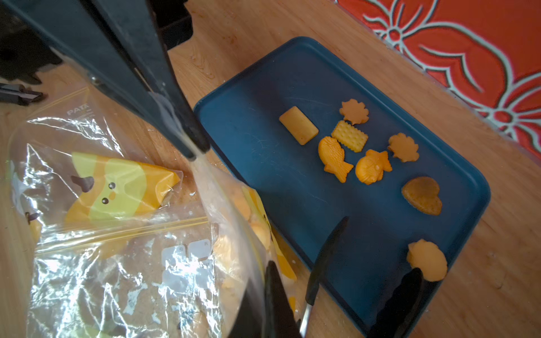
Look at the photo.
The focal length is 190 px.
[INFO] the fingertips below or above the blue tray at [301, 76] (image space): below
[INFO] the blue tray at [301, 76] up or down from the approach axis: up
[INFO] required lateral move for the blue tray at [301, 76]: right
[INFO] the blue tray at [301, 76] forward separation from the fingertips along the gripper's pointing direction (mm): 303
